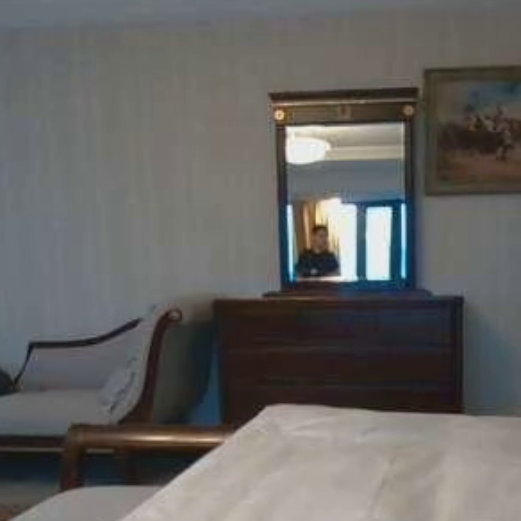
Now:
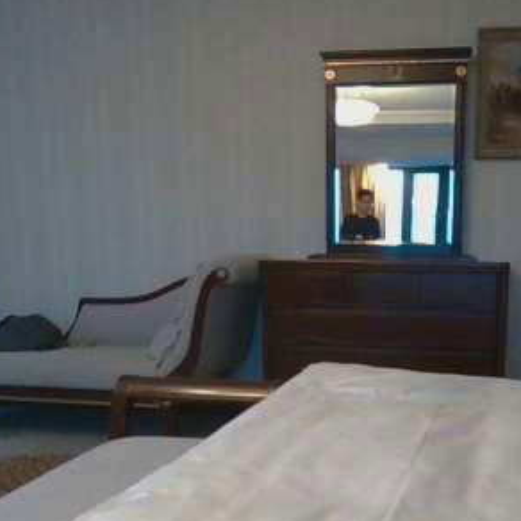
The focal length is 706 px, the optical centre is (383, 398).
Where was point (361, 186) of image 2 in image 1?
[315, 221]
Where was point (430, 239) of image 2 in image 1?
[385, 274]
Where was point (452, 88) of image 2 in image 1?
[400, 126]
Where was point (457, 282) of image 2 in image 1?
[412, 317]
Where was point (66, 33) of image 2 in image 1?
[11, 76]
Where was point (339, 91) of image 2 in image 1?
[290, 131]
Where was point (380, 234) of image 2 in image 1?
[336, 269]
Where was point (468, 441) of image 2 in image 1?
[426, 484]
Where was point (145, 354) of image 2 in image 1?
[98, 398]
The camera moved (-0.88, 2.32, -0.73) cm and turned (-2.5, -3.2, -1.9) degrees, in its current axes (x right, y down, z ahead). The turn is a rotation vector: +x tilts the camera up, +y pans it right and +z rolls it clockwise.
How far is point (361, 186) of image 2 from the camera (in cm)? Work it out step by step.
In image 1: (315, 221)
Lens distortion: small
Without the rotation = (315, 221) rotated by (2.5, 3.2, 1.9) degrees = (361, 187)
Disparity in y = 187 - 186 = 1 px, too small to triangulate
Estimated depth ≈ 352.3 cm
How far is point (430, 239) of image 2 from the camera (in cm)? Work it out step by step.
In image 1: (385, 274)
Lens distortion: small
Without the rotation = (385, 274) rotated by (2.5, 3.2, 1.9) degrees = (429, 243)
Disparity in y = 243 - 239 = 4 px, too small to triangulate
Estimated depth ≈ 353.5 cm
